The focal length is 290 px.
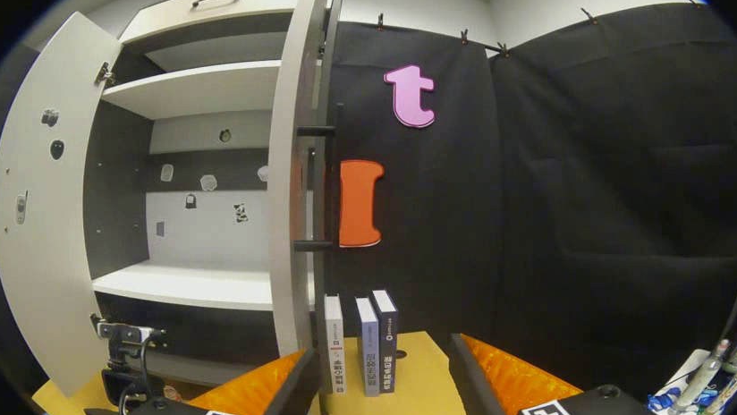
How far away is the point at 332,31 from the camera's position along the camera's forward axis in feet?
1.369

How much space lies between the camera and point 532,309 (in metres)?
0.837

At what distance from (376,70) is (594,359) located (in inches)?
53.74

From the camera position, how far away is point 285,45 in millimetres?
185

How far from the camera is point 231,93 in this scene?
0.528 m

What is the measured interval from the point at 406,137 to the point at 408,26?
0.644m

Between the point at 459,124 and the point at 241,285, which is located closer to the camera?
the point at 241,285

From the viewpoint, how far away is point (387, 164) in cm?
92.6

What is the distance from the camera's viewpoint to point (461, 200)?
3.179 feet

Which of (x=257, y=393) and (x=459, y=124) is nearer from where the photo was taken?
(x=257, y=393)

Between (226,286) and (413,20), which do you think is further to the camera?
(413,20)

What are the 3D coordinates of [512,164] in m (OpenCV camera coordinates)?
(0.544, -0.196, 0.978)

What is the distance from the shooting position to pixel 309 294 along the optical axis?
41.6cm

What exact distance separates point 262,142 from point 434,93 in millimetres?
657

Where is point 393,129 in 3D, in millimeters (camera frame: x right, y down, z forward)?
(82, -302, 932)

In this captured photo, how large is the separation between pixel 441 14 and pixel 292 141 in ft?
4.834

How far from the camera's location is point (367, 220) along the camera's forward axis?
90.2 cm
